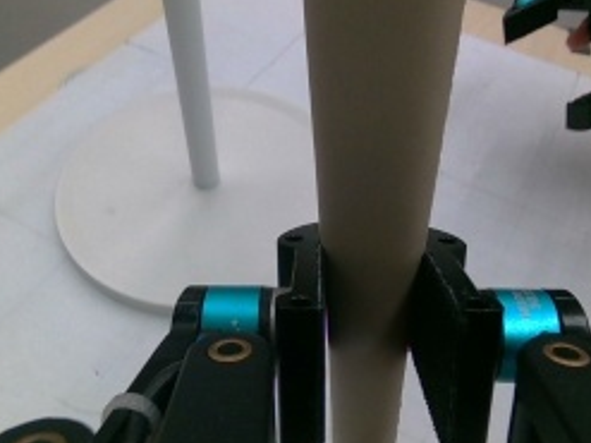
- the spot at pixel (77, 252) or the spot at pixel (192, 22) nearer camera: The spot at pixel (192, 22)
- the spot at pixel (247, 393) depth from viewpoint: 6.0 cm
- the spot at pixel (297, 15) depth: 53.4 cm
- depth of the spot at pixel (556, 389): 6.0 cm
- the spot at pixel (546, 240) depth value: 36.7 cm
